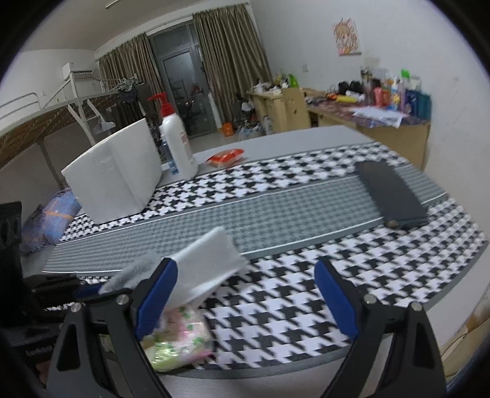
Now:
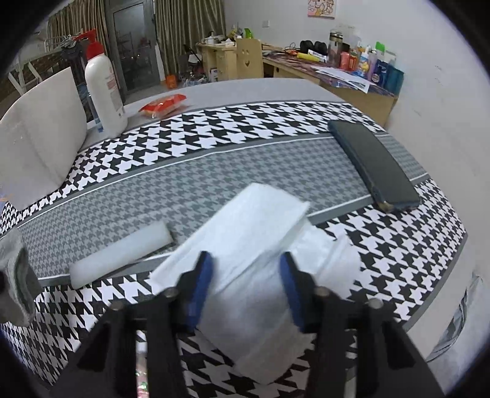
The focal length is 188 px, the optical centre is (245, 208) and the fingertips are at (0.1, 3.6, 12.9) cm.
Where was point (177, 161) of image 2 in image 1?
[240, 200]
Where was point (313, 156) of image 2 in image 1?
[338, 193]
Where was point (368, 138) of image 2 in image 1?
[386, 173]
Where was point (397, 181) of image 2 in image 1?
[405, 204]
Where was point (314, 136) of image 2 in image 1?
[341, 177]
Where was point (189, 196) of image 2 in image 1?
[247, 222]
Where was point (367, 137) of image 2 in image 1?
[384, 172]
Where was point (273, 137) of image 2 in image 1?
[309, 181]
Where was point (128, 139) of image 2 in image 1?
[200, 182]
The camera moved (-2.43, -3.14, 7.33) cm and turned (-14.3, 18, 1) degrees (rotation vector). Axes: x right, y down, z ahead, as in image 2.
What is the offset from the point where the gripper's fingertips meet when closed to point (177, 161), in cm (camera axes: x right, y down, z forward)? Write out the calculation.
In image 1: (240, 200)
Lens distortion: too large to triangulate
Estimated depth ≈ 19.2 cm
Right of the camera ≈ -7.4 cm
Down from the camera ≈ -5.1 cm
From the fingertips = (right, down, depth) - fingertips = (-7.4, -5.1, 19.2) - (0.1, 3.6, 12.9) = (-7.5, -8.7, 6.3) cm
Would closing now pinch that exact spot? no
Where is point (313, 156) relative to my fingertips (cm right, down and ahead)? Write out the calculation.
In image 1: (338, 193)
Lens distortion: too large to triangulate
Estimated depth ≈ 20.0 cm
Right of the camera ≈ 7.8 cm
Down from the camera ≈ -6.0 cm
From the fingertips = (right, down, depth) - fingertips = (7.8, -6.0, 20.0) - (0.1, 3.6, 12.9) = (7.7, -9.6, 7.1) cm
Would closing now pinch that exact spot? no
